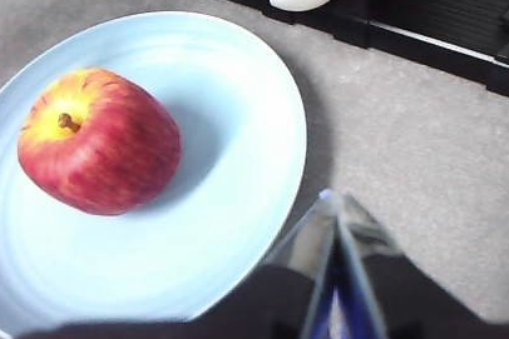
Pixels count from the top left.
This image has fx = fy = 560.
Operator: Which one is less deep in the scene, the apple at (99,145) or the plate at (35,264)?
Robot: apple
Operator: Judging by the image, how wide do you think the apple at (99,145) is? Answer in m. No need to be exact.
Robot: 0.07
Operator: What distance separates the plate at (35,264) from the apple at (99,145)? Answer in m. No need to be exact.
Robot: 0.09
